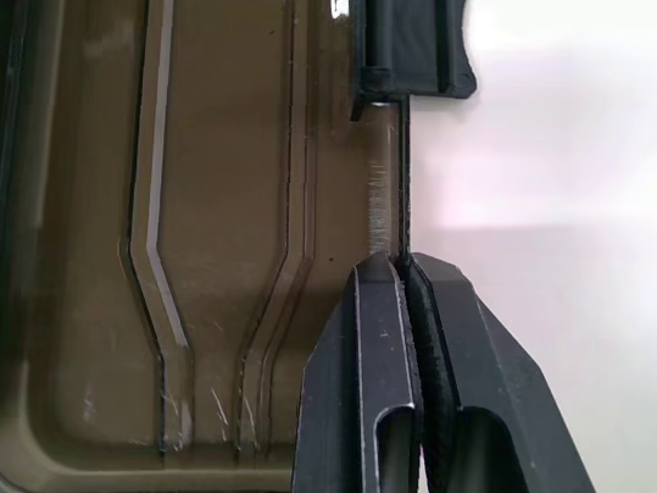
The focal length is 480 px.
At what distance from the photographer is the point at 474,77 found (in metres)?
0.117

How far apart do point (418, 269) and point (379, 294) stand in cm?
1.3

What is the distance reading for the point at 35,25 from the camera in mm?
104

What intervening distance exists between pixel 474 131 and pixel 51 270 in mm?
98

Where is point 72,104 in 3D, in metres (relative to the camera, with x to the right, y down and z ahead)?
(-0.055, -0.031, 0.103)

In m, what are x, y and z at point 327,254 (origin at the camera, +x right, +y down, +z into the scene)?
(0.000, 0.002, 0.103)

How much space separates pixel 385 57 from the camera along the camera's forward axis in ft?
0.342

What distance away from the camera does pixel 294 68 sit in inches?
4.30

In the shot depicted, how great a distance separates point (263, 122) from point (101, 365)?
61 mm

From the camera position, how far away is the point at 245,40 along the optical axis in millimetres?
109

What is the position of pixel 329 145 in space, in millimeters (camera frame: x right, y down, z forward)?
(0, -22, 107)

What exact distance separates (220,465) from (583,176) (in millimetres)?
106

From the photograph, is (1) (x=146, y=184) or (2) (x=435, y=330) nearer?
(2) (x=435, y=330)

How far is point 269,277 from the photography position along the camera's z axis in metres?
0.101

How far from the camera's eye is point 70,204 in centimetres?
9.9

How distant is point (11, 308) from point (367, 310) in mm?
72

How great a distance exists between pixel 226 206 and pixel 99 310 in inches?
1.30

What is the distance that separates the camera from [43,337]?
0.095 metres

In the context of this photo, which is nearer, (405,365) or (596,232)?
(405,365)

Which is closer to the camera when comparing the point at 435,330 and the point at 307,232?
the point at 435,330

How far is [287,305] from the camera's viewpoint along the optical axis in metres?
0.100
